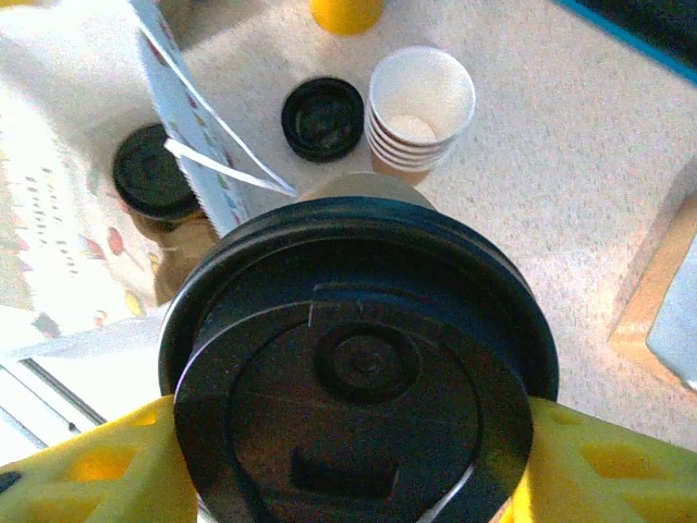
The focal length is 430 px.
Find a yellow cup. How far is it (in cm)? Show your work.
Position in the image: (342, 16)
Endpoints: (315, 17), (379, 17)
Span in pixels = 379 - 315 = 64 px
True span: about 7.8 cm
Distance from the camera = focal length * true span / span in pixels = 430 * 7.8 / 64 = 52.4 cm
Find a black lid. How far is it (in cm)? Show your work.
Position in the image: (322, 111)
Endpoints: (322, 77), (322, 161)
Span in pixels = 161 - 77 = 84 px
True span: about 9.2 cm
Distance from the camera = focal length * true span / span in pixels = 430 * 9.2 / 84 = 47.1 cm
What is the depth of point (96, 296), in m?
0.309
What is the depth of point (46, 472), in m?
0.065
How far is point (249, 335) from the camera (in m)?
0.074
